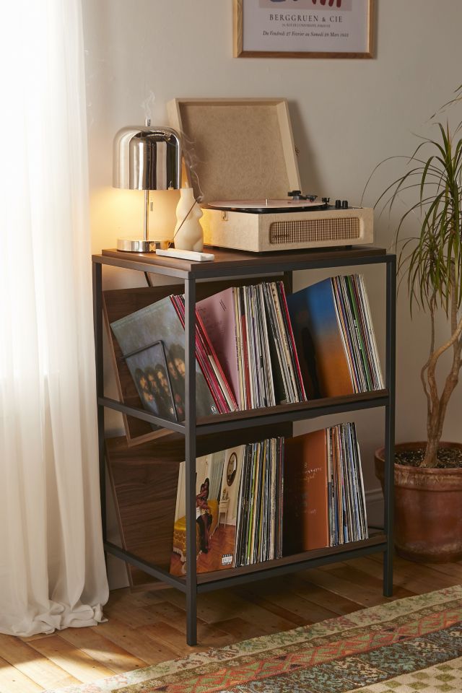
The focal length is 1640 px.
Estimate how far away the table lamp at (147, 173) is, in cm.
416.5
